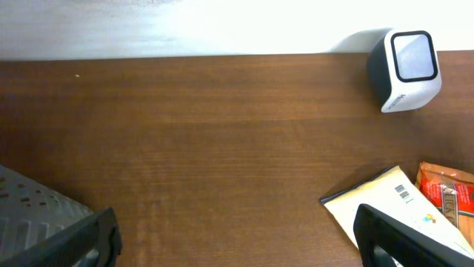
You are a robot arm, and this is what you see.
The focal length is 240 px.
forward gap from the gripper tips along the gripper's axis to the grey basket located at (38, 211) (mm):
93
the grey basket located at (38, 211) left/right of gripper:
left
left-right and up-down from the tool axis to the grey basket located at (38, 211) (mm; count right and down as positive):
(-182, 87)
